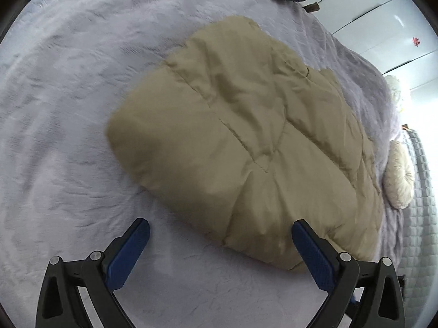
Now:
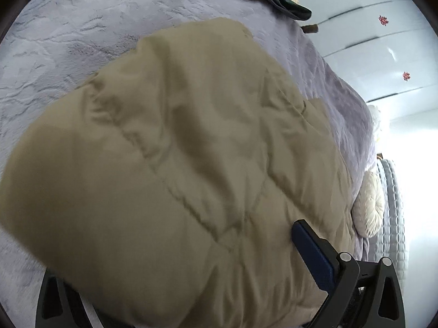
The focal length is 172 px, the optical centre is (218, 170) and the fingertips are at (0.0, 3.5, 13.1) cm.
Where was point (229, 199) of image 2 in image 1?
[259, 131]
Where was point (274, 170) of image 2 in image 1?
[291, 116]
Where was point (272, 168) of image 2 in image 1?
[289, 114]
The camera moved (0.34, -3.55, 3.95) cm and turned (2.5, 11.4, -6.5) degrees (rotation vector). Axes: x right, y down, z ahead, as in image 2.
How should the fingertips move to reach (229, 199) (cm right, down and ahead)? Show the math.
In image 1: (259, 131)
Lens distortion: small
With the camera's turn undone = (259, 131) rotated by (-2.5, -11.4, 6.5) degrees = (227, 143)
Shift in y = 143 - 199 = -56 px
Pixels from centre = 143 - 170 = -27 px
Depth = (focal length · move down - pixels from centre · move ahead) / shift = (172 · (-3.55) - (-27) · 3.95) / (-56) = (-610.6 - (-106.65)) / (-56) = -503.95 / (-56) = 9.0 cm
Right of the camera = (x - centre x) · depth / focal length = (229 - 218) · 9.0 / 172 = 0.6 cm
Down from the camera = (y - centre y) · depth / focal length = (199 - 170) · 9.0 / 172 = 1.5 cm
From the fingertips = (right, down, depth) - fingertips = (0.6, 1.5, 9.0) - (0.0, 3.5, 13.1) = (0.6, -2.0, -4.1) cm
Would the fingertips close on that exact spot? no
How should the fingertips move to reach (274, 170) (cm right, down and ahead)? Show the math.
In image 1: (291, 116)
Lens distortion: too large to triangulate
Depth ≈ 11.6 cm
Right of the camera = (x - centre x) · depth / focal length = (274 - 218) · 11.6 / 172 = 3.8 cm
Down from the camera = (y - centre y) · depth / focal length = (170 - 170) · 11.6 / 172 = 0.0 cm
From the fingertips = (right, down, depth) - fingertips = (3.8, 0.0, 11.6) - (0.0, 3.5, 13.1) = (3.8, -3.5, -1.5) cm
Would the fingertips close on that exact spot? no
